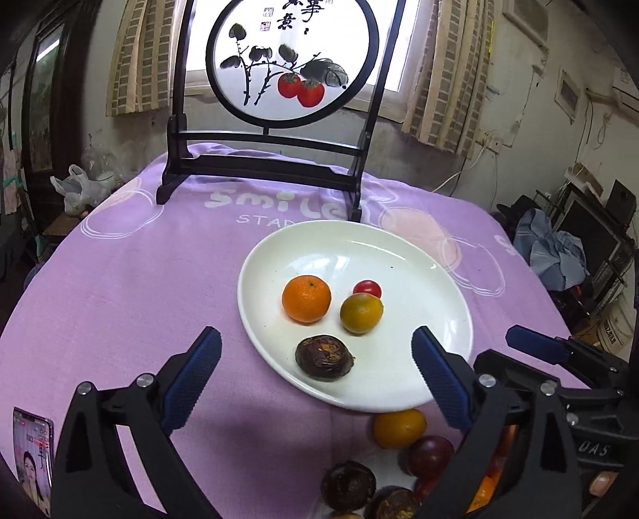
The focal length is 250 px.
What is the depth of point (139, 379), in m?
0.063
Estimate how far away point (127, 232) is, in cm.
27.9
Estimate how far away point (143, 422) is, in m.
0.046
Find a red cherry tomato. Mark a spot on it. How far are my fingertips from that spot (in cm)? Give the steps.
Where the fingertips would meet: at (315, 326), depth ≈ 13.1 cm
Red cherry tomato: at (367, 285), depth ≈ 25.6 cm
Forward = object depth - fingertip depth = 25.6 - 13.1 = 12.5 cm
Right of the fingertips ≈ 5.5 cm
Down from the fingertips ≈ -1.1 cm
Distance = √(forward² + right² + down²) = √(12.5² + 5.5² + (-1.1)²) = 13.7 cm
